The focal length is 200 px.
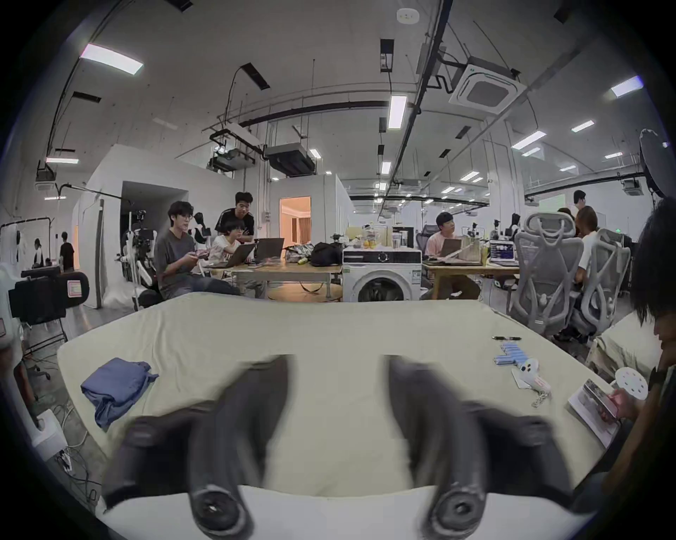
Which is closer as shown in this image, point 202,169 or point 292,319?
point 292,319

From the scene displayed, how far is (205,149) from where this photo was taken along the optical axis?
458.6cm

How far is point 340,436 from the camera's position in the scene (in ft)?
0.937

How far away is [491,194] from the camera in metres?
4.917

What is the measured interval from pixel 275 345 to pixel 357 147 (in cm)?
890.7

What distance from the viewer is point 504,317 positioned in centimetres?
73.4

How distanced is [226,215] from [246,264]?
3.136ft

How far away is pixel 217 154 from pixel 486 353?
6.600 m

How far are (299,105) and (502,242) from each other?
5.983 metres

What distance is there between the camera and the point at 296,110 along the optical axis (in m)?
3.180

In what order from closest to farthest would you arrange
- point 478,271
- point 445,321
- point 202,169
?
point 445,321
point 478,271
point 202,169

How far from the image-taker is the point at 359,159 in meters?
7.852

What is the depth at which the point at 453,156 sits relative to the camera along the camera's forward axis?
6.944 meters

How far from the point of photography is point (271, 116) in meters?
3.292

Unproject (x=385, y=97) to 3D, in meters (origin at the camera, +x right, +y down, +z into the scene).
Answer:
(1.225, -4.502, 3.825)

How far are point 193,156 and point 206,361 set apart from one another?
702.8cm

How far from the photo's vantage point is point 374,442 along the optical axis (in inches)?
10.55

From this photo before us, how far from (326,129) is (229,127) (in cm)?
427.8

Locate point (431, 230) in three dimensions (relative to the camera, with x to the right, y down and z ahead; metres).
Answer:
(1.179, -0.494, 2.306)

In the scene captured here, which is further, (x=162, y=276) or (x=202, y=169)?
(x=202, y=169)

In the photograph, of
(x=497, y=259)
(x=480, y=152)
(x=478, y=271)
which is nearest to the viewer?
(x=478, y=271)

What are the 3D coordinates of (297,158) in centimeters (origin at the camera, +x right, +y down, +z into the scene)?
(-112.8, -310.5, 495.0)

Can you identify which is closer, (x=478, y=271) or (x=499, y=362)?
(x=499, y=362)
